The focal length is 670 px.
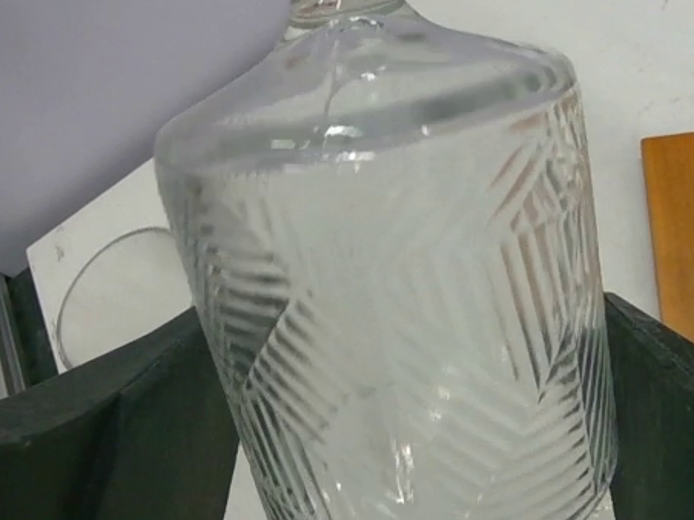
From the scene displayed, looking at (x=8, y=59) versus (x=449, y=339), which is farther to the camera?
(x=8, y=59)

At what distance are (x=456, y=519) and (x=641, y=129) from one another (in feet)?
1.212

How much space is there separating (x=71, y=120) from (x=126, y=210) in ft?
0.266

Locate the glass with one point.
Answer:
(395, 316)

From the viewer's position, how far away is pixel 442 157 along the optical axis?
0.088 m

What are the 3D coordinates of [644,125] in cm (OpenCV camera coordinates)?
(19.2, -8.7, 40.5)

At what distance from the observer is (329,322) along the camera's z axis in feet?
0.316

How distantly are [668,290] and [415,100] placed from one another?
0.298 metres

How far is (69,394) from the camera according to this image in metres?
0.093

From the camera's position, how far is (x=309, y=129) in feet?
0.300

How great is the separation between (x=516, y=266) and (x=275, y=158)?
3.7 cm

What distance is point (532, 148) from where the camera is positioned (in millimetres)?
91

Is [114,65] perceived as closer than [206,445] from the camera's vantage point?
No

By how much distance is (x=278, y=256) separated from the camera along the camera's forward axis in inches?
3.73

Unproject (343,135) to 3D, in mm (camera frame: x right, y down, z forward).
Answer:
(0, -17, 90)

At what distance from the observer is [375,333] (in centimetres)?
9.5

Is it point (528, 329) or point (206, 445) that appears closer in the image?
point (528, 329)

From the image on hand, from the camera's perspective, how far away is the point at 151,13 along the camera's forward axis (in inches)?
20.08
